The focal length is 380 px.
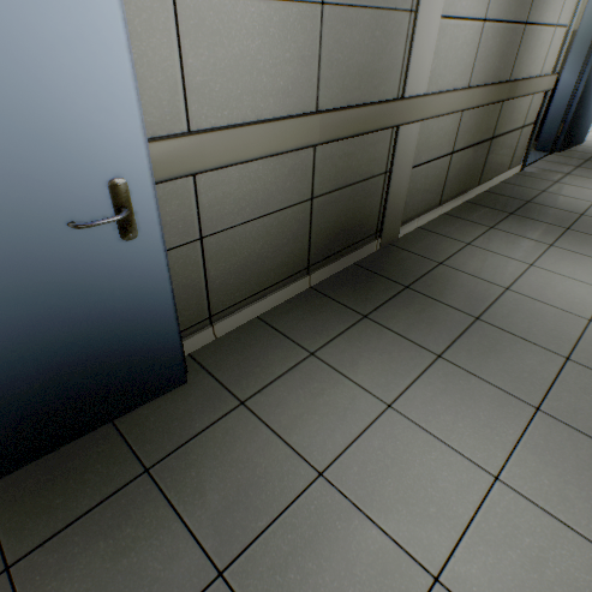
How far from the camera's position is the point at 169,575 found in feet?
4.15

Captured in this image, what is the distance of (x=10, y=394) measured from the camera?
4.41 feet

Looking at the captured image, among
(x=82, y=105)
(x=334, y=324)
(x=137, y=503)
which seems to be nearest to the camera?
(x=82, y=105)

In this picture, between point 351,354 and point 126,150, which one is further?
point 351,354

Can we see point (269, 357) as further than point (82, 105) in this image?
Yes

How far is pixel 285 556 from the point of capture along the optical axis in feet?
4.36

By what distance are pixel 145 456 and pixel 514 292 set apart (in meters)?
2.54

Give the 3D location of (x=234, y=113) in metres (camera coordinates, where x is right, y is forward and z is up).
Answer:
(-0.28, 1.73, 0.84)

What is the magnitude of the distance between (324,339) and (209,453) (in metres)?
0.93

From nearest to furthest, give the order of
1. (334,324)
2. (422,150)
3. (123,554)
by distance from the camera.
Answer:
(123,554) < (334,324) < (422,150)

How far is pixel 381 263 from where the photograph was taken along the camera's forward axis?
3.04 m

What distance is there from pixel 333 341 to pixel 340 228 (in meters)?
0.90

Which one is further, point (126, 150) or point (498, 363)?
point (498, 363)

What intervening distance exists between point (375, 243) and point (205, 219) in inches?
66.8

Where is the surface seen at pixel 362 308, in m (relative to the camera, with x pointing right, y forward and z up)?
(0.43, 2.54, -0.08)

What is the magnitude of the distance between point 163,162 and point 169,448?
1.20 m

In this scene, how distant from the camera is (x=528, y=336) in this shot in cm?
235

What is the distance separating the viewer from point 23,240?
1.16 metres

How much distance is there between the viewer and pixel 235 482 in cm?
154

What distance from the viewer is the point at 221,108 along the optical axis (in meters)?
1.67

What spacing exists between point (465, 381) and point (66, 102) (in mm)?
2068

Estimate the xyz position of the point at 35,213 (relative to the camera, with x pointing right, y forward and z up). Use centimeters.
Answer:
(-80, 115, 26)

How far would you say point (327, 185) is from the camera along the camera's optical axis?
2.43 metres
